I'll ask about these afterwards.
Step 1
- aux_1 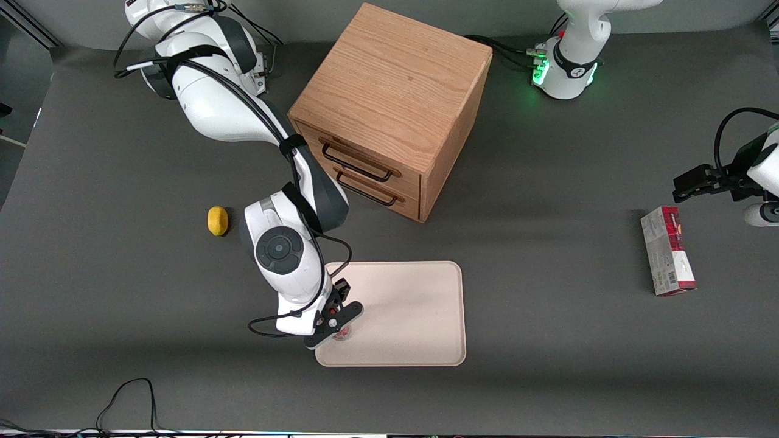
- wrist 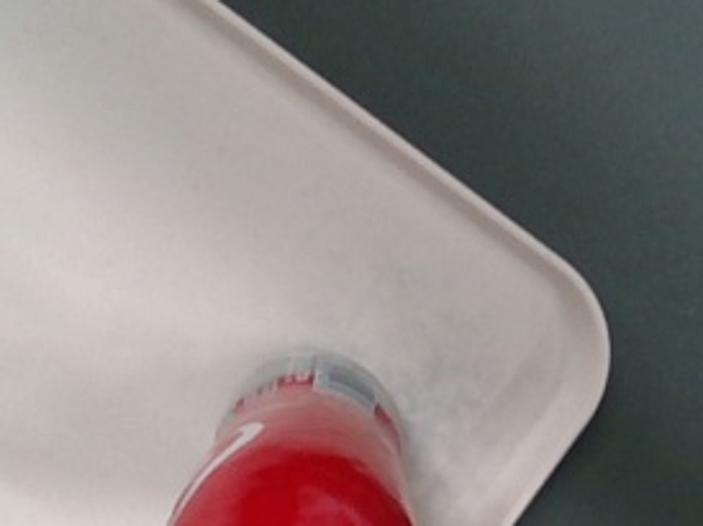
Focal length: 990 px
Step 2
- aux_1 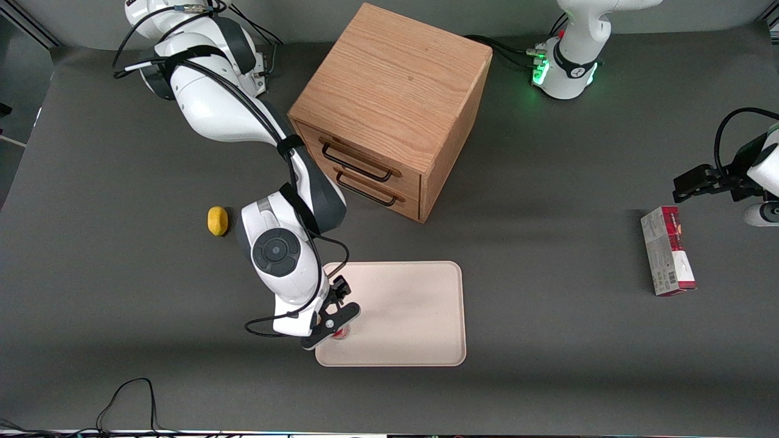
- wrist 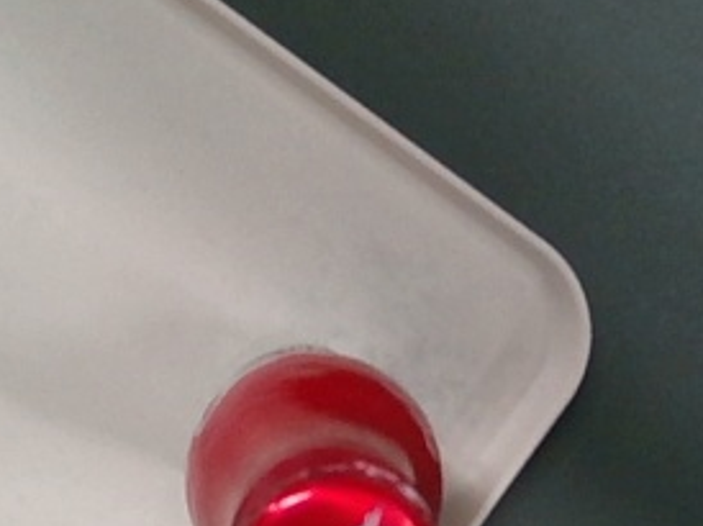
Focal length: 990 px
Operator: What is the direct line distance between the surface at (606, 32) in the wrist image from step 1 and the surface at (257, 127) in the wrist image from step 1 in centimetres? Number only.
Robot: 11.5
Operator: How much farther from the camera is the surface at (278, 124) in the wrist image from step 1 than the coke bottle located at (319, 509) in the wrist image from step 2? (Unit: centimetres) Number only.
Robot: 17.5
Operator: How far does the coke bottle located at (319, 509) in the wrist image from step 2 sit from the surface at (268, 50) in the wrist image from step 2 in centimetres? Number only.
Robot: 20.4
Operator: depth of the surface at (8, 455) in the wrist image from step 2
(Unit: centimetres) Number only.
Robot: 29.6
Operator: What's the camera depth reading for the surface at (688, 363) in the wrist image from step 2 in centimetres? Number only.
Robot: 32.3
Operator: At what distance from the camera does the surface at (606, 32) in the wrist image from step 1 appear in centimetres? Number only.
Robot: 32.3
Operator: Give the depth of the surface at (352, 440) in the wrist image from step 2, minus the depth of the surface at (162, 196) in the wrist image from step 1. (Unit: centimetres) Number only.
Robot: -14.4
